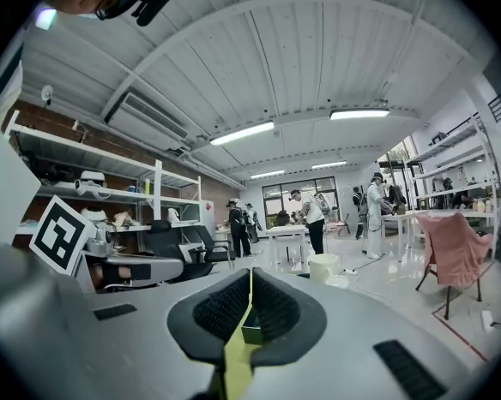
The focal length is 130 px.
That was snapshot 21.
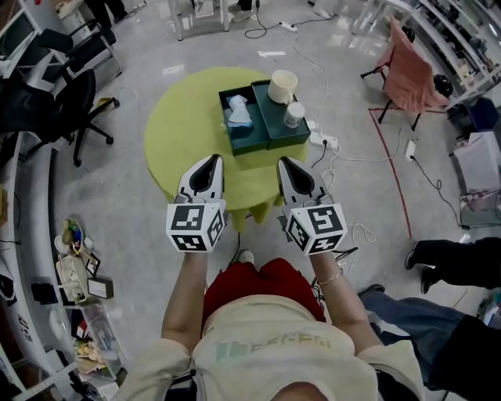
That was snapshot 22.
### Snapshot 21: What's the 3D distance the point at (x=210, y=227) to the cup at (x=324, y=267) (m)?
about 3.10 m

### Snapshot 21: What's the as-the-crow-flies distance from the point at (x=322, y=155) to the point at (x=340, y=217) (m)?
about 3.14 m

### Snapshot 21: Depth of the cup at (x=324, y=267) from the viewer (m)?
about 0.30 m

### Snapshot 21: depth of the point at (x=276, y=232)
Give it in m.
about 2.10 m

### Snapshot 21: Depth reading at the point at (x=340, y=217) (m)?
about 5.28 m

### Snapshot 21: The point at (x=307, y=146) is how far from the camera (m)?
about 3.70 m

